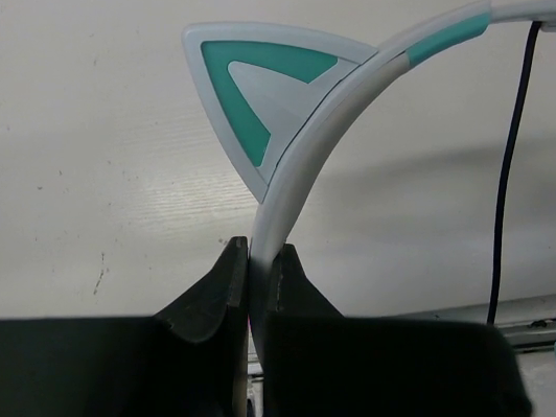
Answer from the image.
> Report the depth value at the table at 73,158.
roughly 15.3 inches
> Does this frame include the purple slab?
nope
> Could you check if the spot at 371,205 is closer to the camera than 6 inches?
nope
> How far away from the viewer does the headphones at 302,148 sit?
roughly 4.4 inches
